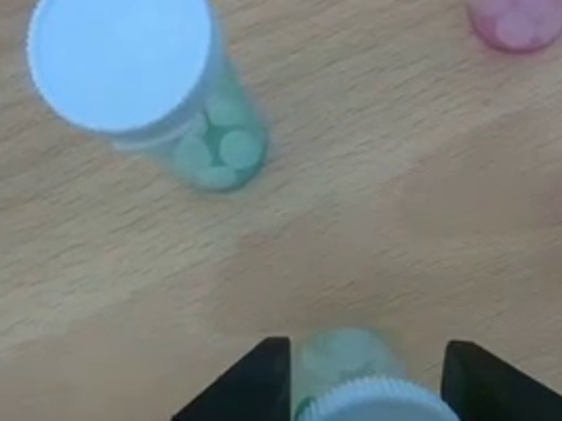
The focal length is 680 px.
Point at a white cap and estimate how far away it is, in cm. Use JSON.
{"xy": [125, 41], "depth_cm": 9.3}
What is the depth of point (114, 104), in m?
0.093
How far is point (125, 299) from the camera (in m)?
0.155
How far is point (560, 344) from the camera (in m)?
0.146
